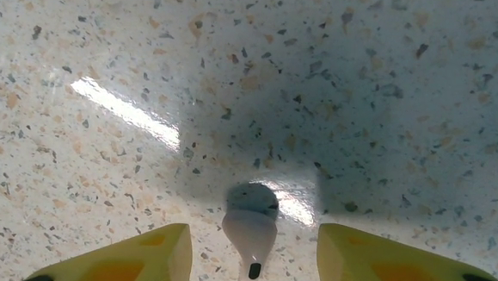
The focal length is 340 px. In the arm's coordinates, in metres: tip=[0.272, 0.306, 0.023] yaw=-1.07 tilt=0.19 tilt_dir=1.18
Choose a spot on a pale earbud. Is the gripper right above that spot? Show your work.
Pale earbud: pixel (250, 231)
Going straight down, the gripper lands at: (255, 230)
Gap right in the image ≈ -0.002 m
Gap up in the image ≈ -0.001 m
Image right, in the arm's axes = (cos(yaw), sin(yaw)) = (cos(-1.07), sin(-1.07)) = (0.480, -0.877)
Image up, in the arm's axes = (-sin(yaw), cos(yaw)) = (0.877, 0.480)
Move = gap right · image right + gap up · image up = -0.002 · (0.480, -0.877) + (-0.001) · (0.877, 0.480) = (-0.002, 0.001) m
New position = tip + move = (0.272, 0.306) + (-0.002, 0.001) = (0.270, 0.307) m
Length of the move = √((-0.002)² + 0.001²) = 0.002 m
Lined up (within 0.02 m)? 0.002 < 0.02, so yes
